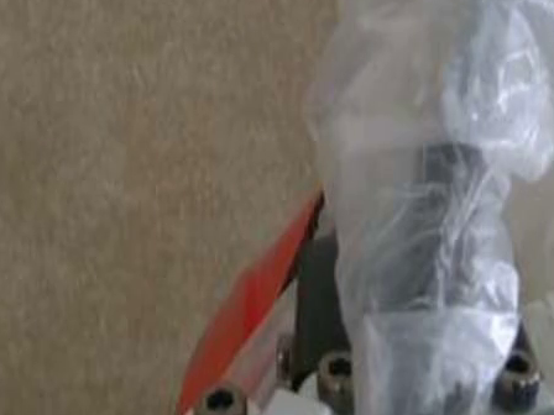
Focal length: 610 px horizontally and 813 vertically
As for the point at (x=245, y=174) and the point at (x=12, y=168), the farther away is the point at (x=245, y=174).
From the viewpoint of this photo, the point at (x=233, y=268) is 56.3 centimetres away.
The z-distance from the camera to the point at (x=268, y=161) is 62.8 centimetres.
